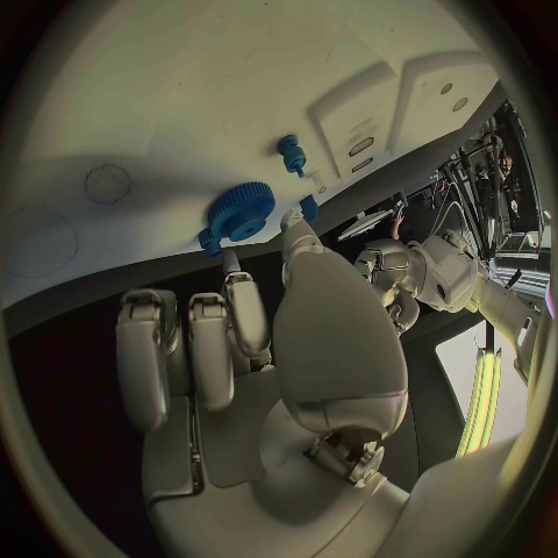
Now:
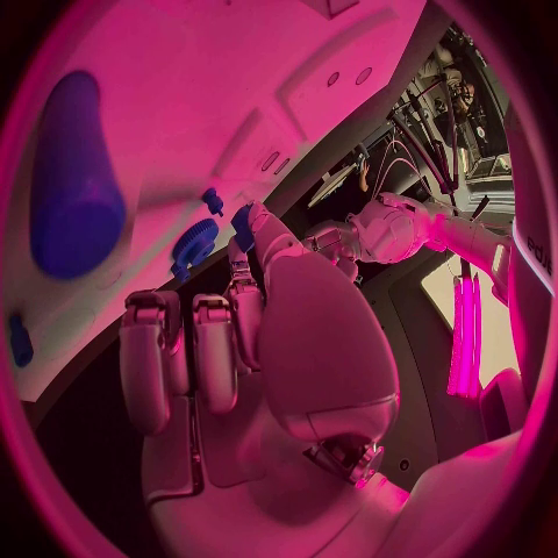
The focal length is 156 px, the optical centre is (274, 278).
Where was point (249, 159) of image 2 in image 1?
[352, 123]
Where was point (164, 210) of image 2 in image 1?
[229, 116]
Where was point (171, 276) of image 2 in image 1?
[197, 245]
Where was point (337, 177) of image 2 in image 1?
[371, 219]
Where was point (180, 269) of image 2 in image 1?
[212, 239]
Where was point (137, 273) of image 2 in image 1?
[152, 211]
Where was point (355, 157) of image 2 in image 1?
[392, 204]
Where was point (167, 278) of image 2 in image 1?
[190, 248]
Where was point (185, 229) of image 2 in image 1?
[237, 181]
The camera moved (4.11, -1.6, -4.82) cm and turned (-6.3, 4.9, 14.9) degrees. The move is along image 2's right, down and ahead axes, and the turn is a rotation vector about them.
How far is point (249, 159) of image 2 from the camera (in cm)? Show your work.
Same point in image 1: (352, 123)
Lens distortion: too large to triangulate
Depth ~ 11.5 cm
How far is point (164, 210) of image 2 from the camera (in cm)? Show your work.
Same point in image 1: (229, 116)
Lens distortion: too large to triangulate
Depth ~ 9.3 cm
